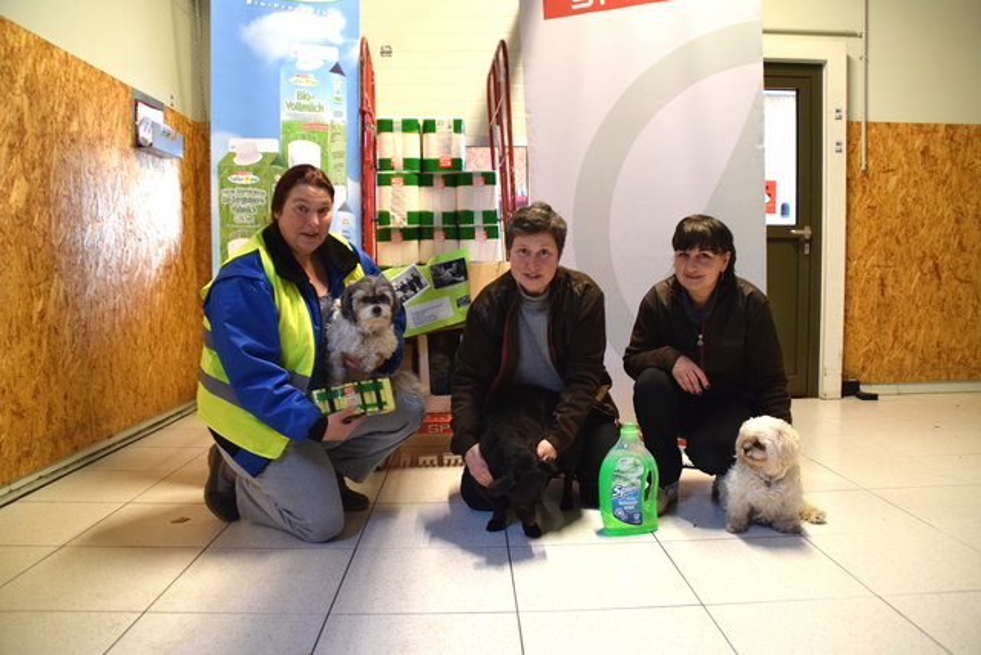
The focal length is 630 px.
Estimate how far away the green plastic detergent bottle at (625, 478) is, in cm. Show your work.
Edges: (627, 421), (627, 535)
Real size: about 34.8 cm
Size in the image = 535 - 421 = 114 px
Depth = focal length * real size / size in the image = 630 * 34.8 / 114 = 192.3 cm
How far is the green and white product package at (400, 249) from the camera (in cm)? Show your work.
Edges: (376, 246), (419, 246)
Real size: about 20.3 cm
Size in the image = 419 - 376 = 43 px
Depth = focal length * real size / size in the image = 630 * 20.3 / 43 = 297.4 cm
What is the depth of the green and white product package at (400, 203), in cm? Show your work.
Edges: (397, 173), (397, 227)
Real size: about 25.3 cm
Size in the image = 227 - 173 = 54 px
Depth = focal length * real size / size in the image = 630 * 25.3 / 54 = 295.2 cm
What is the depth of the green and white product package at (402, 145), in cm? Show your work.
Edges: (398, 118), (398, 171)
Real size: about 25.4 cm
Size in the image = 171 - 118 = 53 px
Depth = focal length * real size / size in the image = 630 * 25.4 / 53 = 301.9 cm
